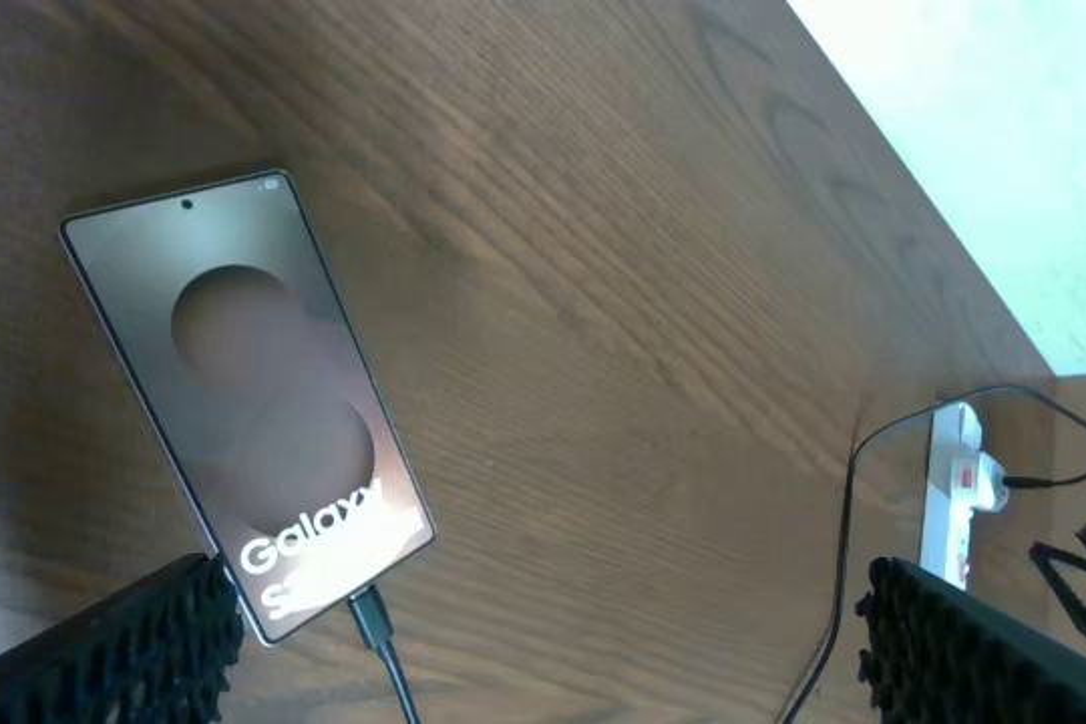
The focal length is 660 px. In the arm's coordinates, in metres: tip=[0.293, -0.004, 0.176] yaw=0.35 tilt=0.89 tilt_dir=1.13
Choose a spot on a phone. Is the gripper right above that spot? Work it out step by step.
Phone: pixel (198, 260)
Spot straight below the gripper: (217, 503)
Offset right in the image ≈ -0.014 m
Offset up in the image ≈ 0.085 m
Image right, in the arm's axes = (cos(yaw), sin(yaw)) = (cos(0.35), sin(0.35)) = (0.939, 0.343)
Image up, in the arm's axes = (-sin(yaw), cos(yaw)) = (-0.343, 0.939)
Move = offset right × image right + offset up × image up = -0.014 × (0.939, 0.343) + 0.085 × (-0.343, 0.939) = (-0.042, 0.075) m
New position = tip + move = (0.293, -0.004) + (-0.042, 0.075) = (0.251, 0.071) m
Length of the move = √((-0.042)² + 0.075²) = 0.086 m
Lined up (within 0.02 m)? 0.086 ≥ 0.02, so no
